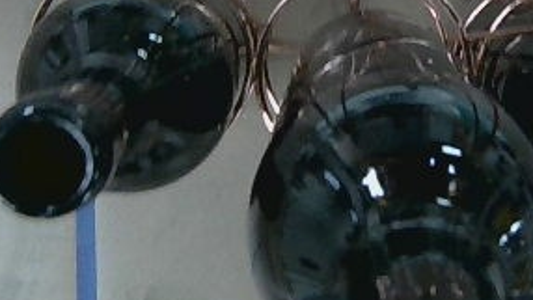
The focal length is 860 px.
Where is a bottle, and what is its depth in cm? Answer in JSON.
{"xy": [131, 71], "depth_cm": 25.5}
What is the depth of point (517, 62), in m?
0.33
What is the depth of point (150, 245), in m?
0.45
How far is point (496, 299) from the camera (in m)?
0.15
